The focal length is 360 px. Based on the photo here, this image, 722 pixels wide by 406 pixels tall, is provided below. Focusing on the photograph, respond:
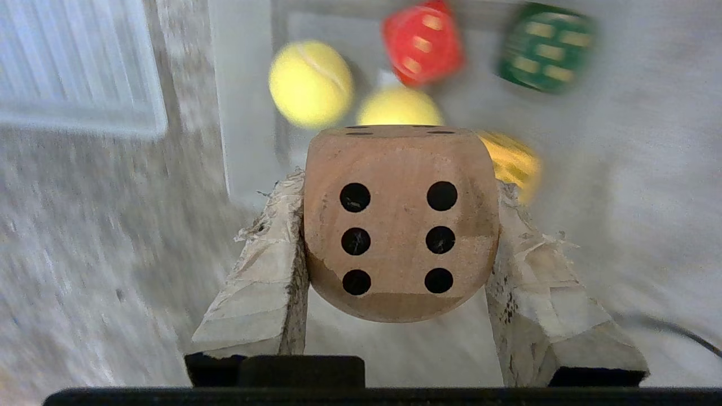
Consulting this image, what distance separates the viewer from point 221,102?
0.373 metres

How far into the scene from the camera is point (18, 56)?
15.90 inches

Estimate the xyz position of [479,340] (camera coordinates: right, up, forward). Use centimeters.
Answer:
(13.7, -15.7, 41.8)

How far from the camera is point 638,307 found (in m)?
0.359

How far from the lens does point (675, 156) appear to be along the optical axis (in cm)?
30.0

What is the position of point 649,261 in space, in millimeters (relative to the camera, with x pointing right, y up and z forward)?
(274, -53, 339)

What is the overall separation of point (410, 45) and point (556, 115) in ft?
0.467

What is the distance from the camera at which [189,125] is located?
39.2cm

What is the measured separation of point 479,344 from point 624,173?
0.782 feet

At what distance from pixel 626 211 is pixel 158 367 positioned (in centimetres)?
67.8

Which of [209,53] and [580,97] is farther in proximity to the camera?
[209,53]

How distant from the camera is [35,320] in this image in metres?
0.608

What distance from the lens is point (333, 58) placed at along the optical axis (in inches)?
11.42

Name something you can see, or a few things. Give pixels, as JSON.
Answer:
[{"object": "tan wooden die", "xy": [400, 223]}]

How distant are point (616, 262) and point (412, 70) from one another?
0.273 m

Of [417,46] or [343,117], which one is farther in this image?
[343,117]

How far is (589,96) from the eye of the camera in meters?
0.296

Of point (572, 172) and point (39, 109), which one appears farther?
point (39, 109)
